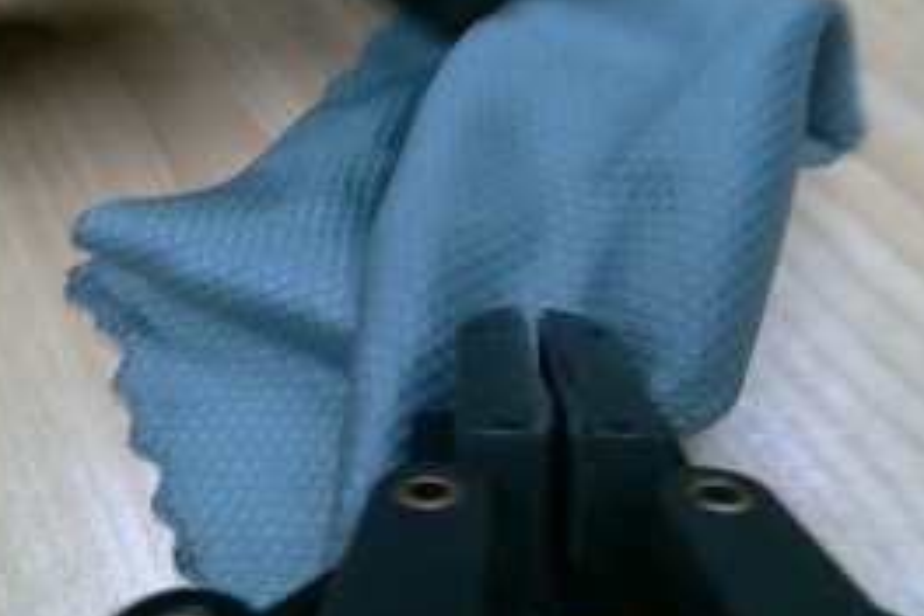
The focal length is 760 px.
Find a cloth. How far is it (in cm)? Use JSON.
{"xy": [547, 166], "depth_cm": 13.5}
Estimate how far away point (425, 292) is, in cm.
11.1
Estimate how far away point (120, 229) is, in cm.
15.0
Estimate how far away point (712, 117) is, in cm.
12.0
